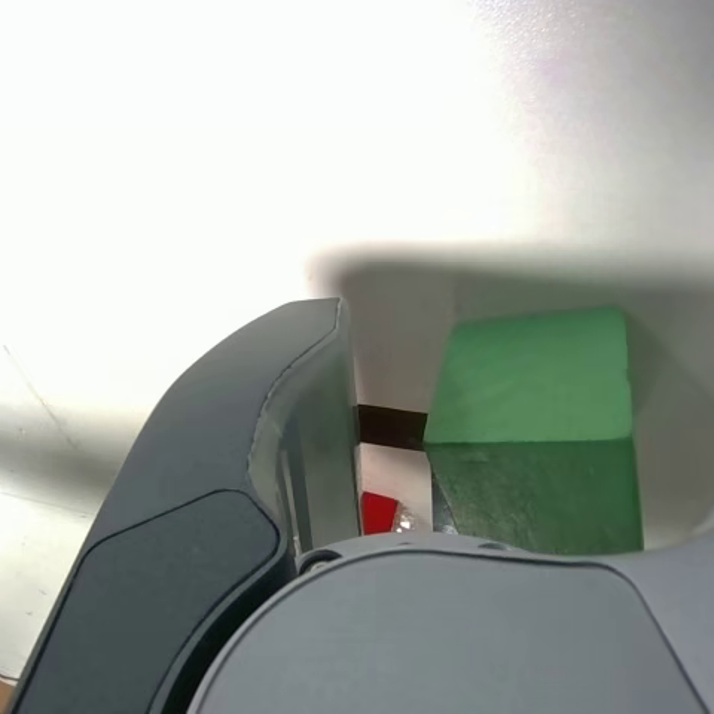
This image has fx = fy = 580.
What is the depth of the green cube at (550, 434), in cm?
10.7
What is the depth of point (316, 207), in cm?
13.6
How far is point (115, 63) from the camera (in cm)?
12.7
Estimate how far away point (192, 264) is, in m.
0.160
